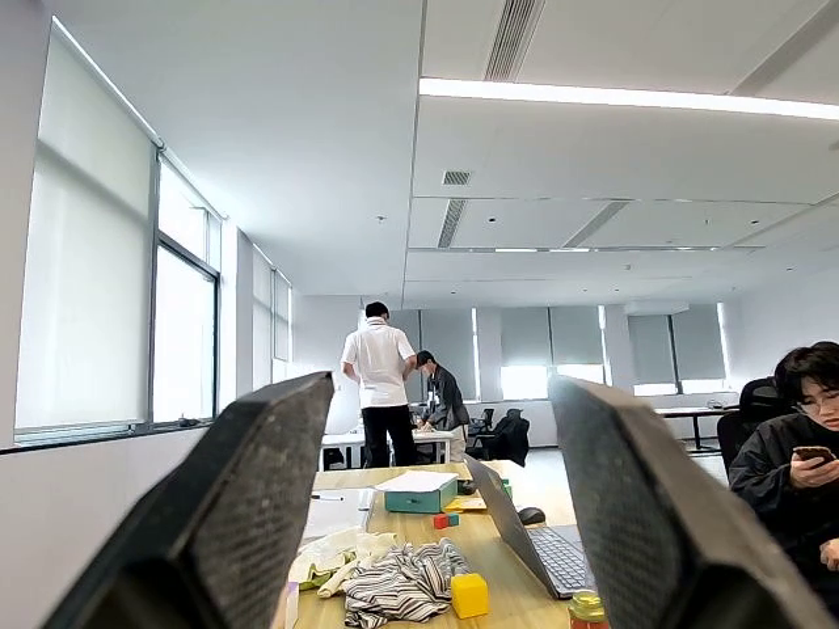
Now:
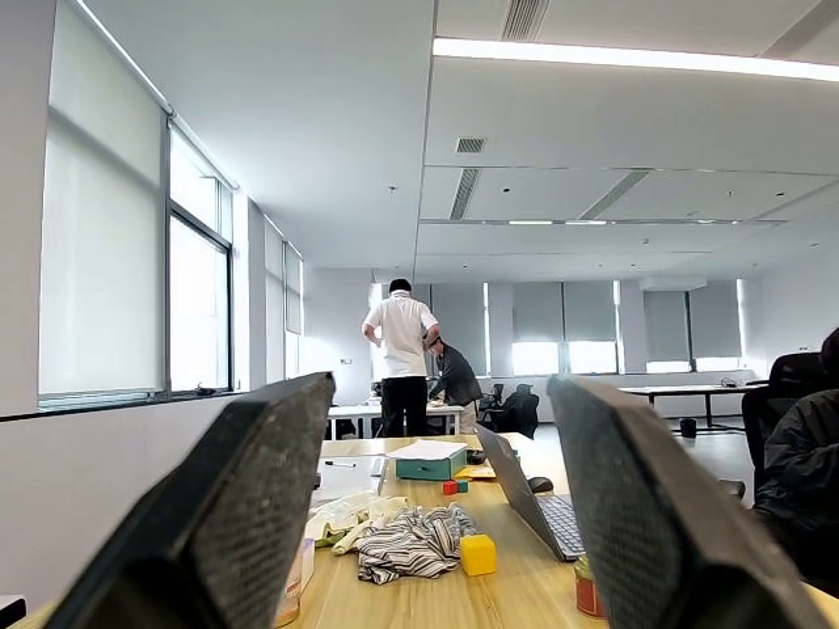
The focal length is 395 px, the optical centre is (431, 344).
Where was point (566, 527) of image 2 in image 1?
[560, 561]
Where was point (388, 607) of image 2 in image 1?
out of view
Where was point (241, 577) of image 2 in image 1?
on the gripper
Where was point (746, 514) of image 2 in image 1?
on the gripper
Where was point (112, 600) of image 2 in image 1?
on the gripper
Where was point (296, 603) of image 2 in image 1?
out of view
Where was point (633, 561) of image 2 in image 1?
on the gripper
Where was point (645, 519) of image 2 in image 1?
on the gripper
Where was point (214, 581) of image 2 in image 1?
on the gripper
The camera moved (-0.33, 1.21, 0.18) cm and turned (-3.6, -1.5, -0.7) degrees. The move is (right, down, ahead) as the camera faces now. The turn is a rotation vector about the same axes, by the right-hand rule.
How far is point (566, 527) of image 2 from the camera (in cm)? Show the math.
Match in image 1: (560, 561)
Lens distortion: small
Without the rotation = (560, 561) rotated by (3.6, 1.5, 0.7) degrees = (565, 533)
Parallax in y = 533 - 527 = 6 px, too small to triangulate
Estimated depth ≈ 68.6 cm
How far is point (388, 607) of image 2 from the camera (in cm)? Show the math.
Match in image 1: out of view, so can't triangulate
Estimated depth ≈ 49.0 cm
